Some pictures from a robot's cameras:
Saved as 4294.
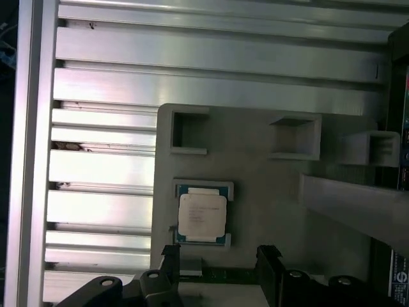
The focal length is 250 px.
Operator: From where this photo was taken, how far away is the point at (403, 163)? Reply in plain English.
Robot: I'd estimate 0.232 metres.
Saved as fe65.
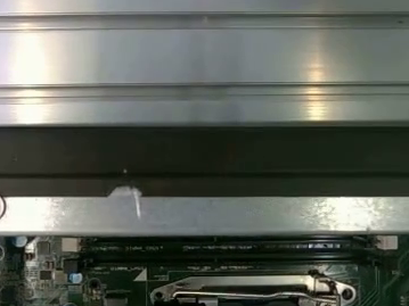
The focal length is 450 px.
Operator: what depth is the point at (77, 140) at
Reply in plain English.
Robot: Approximately 0.075 metres.
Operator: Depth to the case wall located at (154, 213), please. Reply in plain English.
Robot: The case wall located at (154, 213) sits about 0.078 metres away.
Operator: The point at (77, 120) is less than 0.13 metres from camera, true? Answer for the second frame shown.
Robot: no
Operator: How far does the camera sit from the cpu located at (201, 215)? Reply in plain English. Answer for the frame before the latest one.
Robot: The depth is 0.229 metres.
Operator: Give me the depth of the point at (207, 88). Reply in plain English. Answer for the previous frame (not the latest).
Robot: Estimated at 0.247 metres.
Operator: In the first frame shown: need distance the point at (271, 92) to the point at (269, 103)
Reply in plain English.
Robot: roughly 0.011 metres
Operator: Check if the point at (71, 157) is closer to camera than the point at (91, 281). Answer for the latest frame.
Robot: yes
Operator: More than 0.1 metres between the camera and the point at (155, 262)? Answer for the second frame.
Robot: yes
